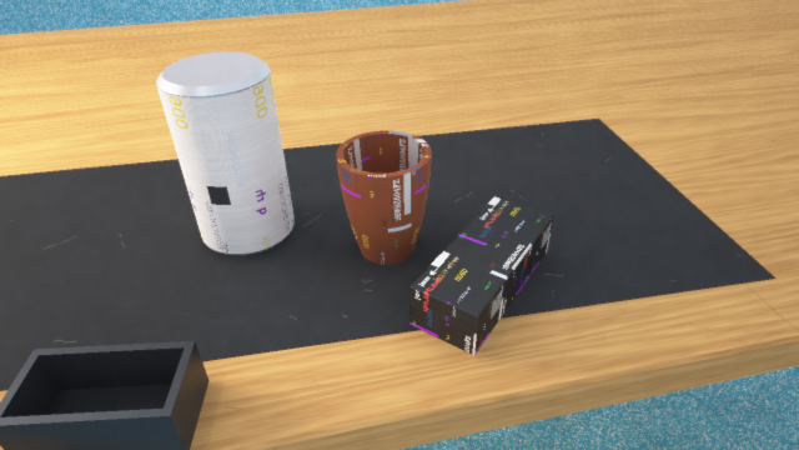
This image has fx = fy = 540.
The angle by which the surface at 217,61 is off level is 0°.
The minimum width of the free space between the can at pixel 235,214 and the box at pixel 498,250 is 11.7 cm.
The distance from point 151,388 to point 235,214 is 11.6 cm.
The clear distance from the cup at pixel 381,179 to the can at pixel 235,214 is 4.1 cm.
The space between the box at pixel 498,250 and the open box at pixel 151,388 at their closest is 11.4 cm.
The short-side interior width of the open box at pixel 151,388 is 3.5 cm.
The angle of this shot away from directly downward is 54°.
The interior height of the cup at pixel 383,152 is 7.0 cm.
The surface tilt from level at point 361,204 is 84°.
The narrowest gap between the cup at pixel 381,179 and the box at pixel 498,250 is 2.7 cm.
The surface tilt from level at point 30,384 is 90°.
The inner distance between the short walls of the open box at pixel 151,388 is 7.1 cm.
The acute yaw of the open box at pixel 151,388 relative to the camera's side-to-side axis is 3°.
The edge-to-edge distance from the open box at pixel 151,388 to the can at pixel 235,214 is 10.0 cm.
